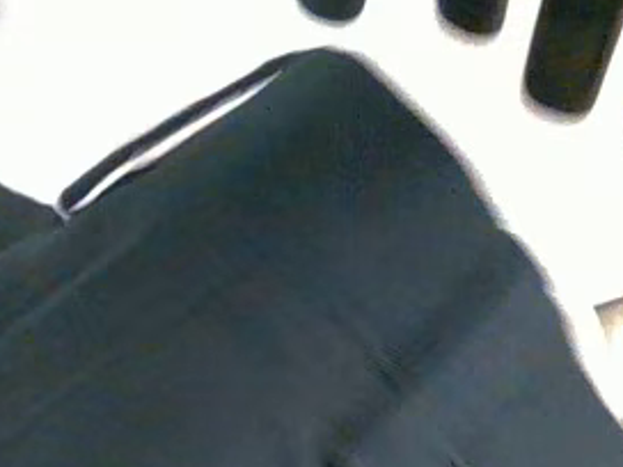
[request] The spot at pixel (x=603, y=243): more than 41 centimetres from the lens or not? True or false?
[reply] true
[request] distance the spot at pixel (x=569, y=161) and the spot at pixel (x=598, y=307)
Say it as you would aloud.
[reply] eighteen centimetres
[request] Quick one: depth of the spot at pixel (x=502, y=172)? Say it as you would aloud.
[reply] eighty-two centimetres
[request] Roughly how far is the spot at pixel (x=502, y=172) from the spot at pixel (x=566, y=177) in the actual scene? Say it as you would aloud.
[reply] six centimetres
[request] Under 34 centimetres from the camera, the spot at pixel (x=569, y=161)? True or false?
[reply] false
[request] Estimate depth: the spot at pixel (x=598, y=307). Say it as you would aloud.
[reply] ninety-one centimetres
